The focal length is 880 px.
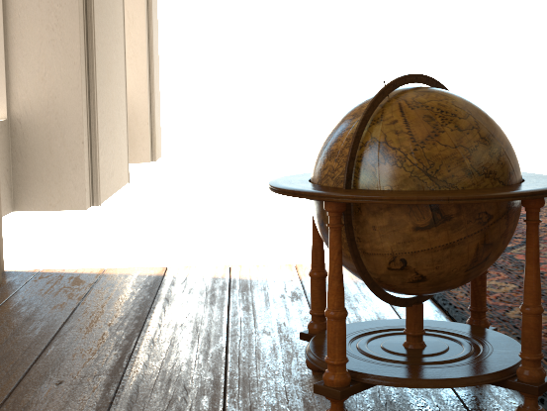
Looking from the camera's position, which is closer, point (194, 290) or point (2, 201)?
point (194, 290)

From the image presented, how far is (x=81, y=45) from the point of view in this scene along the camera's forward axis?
10.6 meters

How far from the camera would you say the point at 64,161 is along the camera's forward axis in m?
10.7

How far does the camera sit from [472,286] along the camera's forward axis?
431 cm

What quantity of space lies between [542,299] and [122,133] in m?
9.06

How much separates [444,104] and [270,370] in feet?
5.39

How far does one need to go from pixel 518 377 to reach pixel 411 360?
1.42ft

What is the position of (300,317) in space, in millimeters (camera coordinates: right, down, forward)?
(164, 688, 5442)

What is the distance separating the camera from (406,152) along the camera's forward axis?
344 centimetres

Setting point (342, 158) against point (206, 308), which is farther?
point (206, 308)

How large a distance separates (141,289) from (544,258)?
3220 millimetres

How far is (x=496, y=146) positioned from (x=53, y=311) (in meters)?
3.27

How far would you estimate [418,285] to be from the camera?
3.64m

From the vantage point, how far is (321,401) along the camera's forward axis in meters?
3.95

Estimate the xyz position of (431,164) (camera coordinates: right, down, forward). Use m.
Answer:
(0.61, -0.16, 3.42)

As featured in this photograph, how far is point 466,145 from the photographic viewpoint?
347 centimetres

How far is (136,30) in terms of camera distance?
1827cm

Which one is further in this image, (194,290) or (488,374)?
(194,290)

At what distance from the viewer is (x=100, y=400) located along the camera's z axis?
3.98 m

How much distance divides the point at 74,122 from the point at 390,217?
25.8 feet

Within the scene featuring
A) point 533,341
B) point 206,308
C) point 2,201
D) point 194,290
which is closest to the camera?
point 533,341

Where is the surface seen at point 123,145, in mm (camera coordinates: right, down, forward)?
(-2362, -948, 13695)

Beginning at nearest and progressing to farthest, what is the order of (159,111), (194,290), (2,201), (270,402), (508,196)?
(508,196), (270,402), (194,290), (2,201), (159,111)
